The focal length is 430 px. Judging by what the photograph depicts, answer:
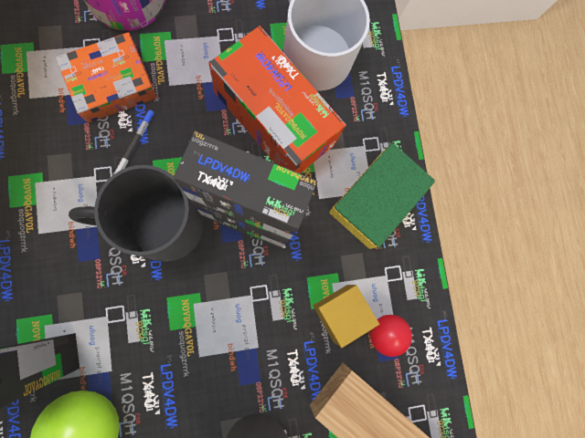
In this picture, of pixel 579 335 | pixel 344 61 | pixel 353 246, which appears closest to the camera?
pixel 344 61

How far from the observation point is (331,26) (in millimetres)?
514

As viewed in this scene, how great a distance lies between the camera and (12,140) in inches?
18.46

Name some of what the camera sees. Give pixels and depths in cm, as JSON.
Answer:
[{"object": "sponge", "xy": [382, 196], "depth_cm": 45.9}, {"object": "mug", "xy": [144, 214], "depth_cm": 46.6}, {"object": "box", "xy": [106, 78], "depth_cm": 45.8}]

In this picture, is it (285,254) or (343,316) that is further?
(285,254)

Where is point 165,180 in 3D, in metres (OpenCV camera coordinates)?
(-0.118, -0.036, 0.404)

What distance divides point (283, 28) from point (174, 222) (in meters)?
0.264

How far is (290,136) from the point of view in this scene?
1.390 feet

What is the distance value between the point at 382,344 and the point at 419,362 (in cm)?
6.8

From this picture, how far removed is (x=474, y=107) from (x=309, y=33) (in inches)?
45.95

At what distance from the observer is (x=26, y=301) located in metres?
0.447

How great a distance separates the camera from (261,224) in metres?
0.352

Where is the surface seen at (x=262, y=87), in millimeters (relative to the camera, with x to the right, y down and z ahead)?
(-29, -131, 428)

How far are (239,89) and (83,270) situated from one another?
249 mm

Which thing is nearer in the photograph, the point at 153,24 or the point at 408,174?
the point at 408,174

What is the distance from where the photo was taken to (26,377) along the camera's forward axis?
34.2 cm

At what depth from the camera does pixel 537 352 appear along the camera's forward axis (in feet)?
4.564

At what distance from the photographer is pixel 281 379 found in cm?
45.9
